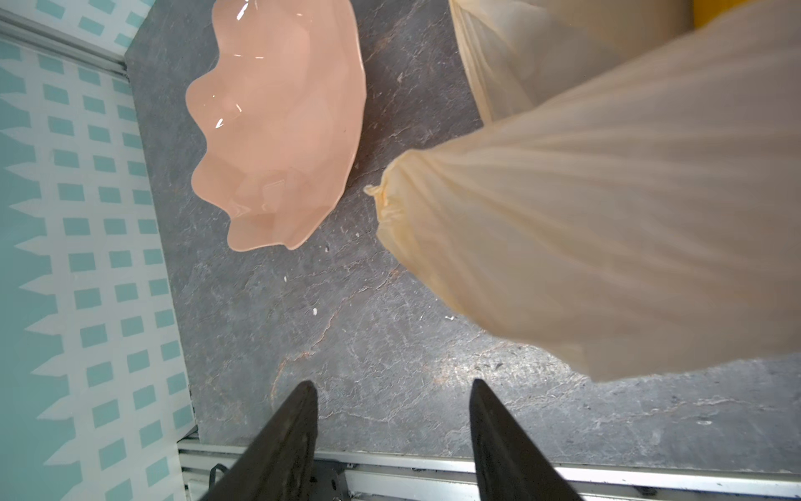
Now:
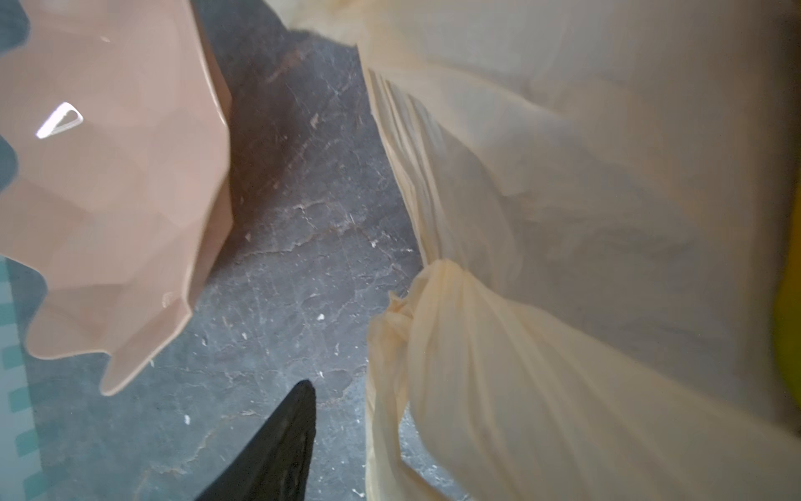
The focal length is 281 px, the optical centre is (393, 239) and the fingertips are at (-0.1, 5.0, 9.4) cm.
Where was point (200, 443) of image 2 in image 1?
[326, 325]
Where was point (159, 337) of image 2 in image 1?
[306, 230]
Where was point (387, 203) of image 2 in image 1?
[454, 115]
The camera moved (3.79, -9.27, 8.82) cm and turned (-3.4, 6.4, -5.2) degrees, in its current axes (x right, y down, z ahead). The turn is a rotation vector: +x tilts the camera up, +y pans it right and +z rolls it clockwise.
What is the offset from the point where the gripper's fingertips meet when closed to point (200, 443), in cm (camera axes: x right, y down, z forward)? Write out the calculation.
Match in image 1: (326, 325)
Lens distortion: small
Corrected for the turn = (326, 325) rotated by (3.4, -6.4, 5.2) degrees = (286, 302)
Shift in y = 302 - 443 = -141 px
Pixels from centre = 302 - 239 = 63 px
Depth = (focal length * move down - pixels from centre * move ahead) / shift = (281 * (-9.27) - 63 * 8.82) / (-141) = (-2604.87 - 555.66) / (-141) = -3160.53 / (-141) = 22.4 cm
Right of the camera ≈ -15.4 cm
Down from the camera ≈ 15.2 cm
Offset = (right, down, depth) - fingertips = (-15.4, 15.2, 22.4) - (-0.1, 5.0, 9.4) = (-15.3, 10.2, 13.0) cm
Between the fingers? no
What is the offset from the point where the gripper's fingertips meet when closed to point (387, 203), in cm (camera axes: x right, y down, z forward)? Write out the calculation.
Match in image 1: (454, 115)
Lens distortion: small, but non-square pixels can throw off triangulation
Depth by eye ≈ 15.3 cm
Right of the camera ≈ -0.3 cm
Down from the camera ≈ -1.8 cm
Offset = (right, down, depth) - fingertips = (-0.3, -1.8, 15.3) - (-0.1, 5.0, 9.4) = (-0.2, -6.8, 5.9) cm
Between the fingers? no
